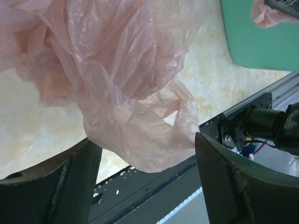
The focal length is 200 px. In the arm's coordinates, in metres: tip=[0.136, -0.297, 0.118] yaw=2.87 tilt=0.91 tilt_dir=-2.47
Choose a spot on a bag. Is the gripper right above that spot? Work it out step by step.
Bag: at (105, 79)
Going straight down, the gripper lands at: (148, 138)
Gap right in the picture ≈ -0.036 m
Gap up in the picture ≈ 0.043 m
Picture right, in the arm's axes = (cos(yaw), sin(yaw)) = (cos(2.87), sin(2.87)) = (-0.963, 0.268)
Picture up, in the arm's axes = (-sin(yaw), cos(yaw)) = (-0.268, -0.963)
Move = gap right · picture right + gap up · picture up = -0.036 · (-0.963, 0.268) + 0.043 · (-0.268, -0.963) = (0.023, -0.051) m
Target = tip + move = (0.136, -0.297) + (0.023, -0.051) = (0.159, -0.348) m
Length of the move = √(0.023² + (-0.051)²) = 0.056 m
Lined up (within 0.02 m)? 0.056 ≥ 0.02, so no
